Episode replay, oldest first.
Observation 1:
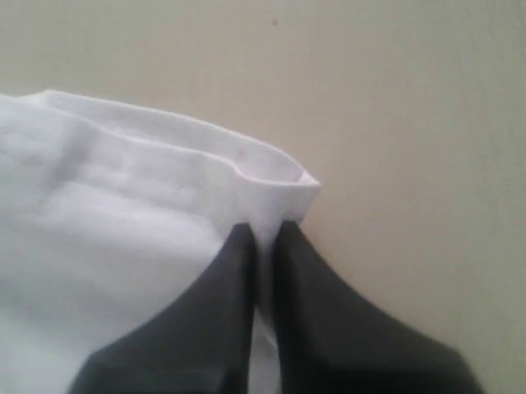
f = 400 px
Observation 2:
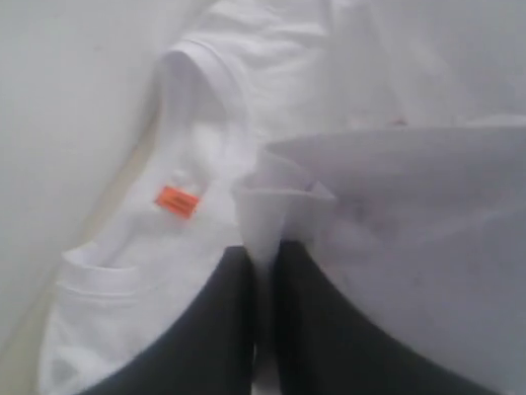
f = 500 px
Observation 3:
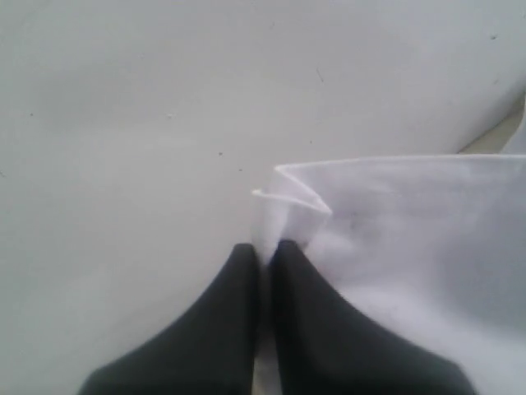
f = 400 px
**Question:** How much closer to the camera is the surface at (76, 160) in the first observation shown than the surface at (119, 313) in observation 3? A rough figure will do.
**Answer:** 4 in.

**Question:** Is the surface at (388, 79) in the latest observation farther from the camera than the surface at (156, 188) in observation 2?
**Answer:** No.

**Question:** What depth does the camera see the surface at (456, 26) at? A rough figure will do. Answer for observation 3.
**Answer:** 8 in.

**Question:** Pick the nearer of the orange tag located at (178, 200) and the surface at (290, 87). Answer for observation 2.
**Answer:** The surface at (290, 87).

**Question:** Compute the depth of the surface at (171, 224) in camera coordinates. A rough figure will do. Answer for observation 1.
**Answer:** 6 in.

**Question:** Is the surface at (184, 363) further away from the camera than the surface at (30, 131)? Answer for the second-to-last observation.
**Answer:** No.

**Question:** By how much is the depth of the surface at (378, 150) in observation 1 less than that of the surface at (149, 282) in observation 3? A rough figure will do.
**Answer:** 4 in.

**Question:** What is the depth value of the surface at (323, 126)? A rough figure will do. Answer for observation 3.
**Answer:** 8 in.

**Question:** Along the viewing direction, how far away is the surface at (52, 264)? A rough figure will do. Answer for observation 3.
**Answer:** 8 in.

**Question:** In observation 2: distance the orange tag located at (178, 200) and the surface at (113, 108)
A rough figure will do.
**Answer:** 3 in.

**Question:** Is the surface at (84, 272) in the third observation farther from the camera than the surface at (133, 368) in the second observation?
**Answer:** Yes.

